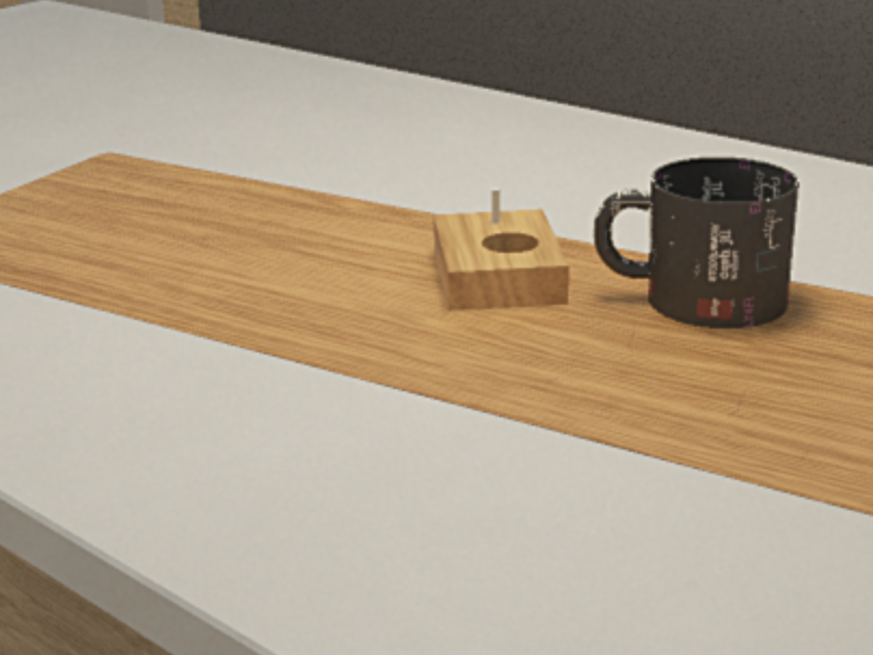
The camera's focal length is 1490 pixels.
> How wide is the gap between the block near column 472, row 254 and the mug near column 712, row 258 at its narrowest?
16 millimeters
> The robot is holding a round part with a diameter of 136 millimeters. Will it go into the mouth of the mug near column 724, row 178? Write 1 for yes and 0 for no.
0
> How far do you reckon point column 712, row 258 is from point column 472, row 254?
128 millimeters
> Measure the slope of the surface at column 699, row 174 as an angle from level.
89°
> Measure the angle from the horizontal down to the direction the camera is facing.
25°
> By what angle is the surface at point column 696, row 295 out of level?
89°
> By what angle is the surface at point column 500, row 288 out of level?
90°
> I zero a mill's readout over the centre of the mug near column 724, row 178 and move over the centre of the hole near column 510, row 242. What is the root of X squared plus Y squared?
110 millimeters
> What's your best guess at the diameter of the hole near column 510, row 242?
31 millimeters
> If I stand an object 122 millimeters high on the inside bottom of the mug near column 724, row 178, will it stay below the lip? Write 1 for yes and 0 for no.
0
